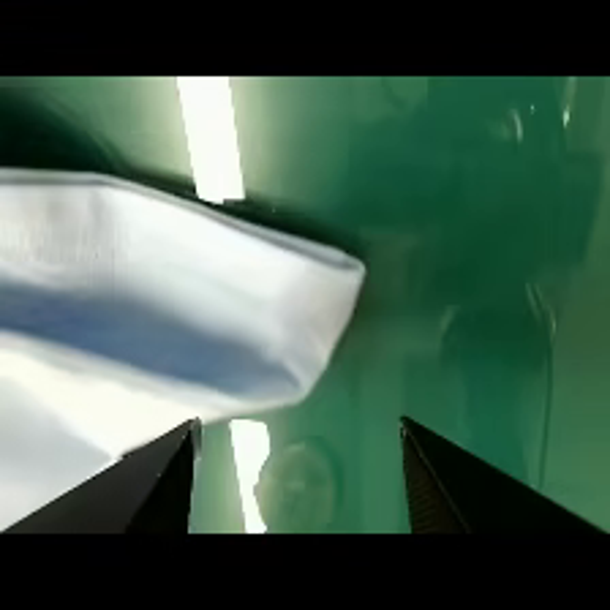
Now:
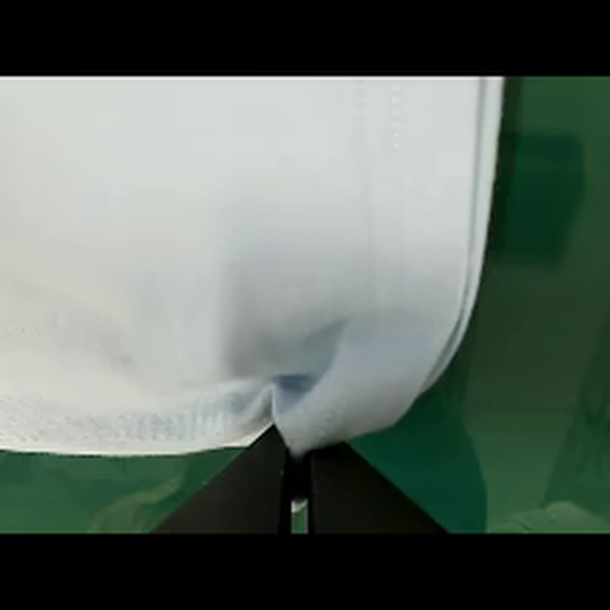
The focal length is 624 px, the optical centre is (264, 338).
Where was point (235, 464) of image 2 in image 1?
on the gripper
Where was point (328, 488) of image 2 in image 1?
on the gripper
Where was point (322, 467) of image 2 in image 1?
on the gripper
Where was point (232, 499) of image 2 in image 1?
on the gripper
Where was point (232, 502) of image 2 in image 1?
on the gripper
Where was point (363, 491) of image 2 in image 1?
on the gripper
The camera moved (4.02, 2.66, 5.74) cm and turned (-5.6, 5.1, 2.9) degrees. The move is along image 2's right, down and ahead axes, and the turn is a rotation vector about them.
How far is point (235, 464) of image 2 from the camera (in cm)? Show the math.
Match in image 1: it moves with the camera, so can't triangulate
Depth: about 13.5 cm
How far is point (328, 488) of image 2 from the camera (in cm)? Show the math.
Match in image 1: it moves with the camera, so can't triangulate
Depth: about 12.2 cm
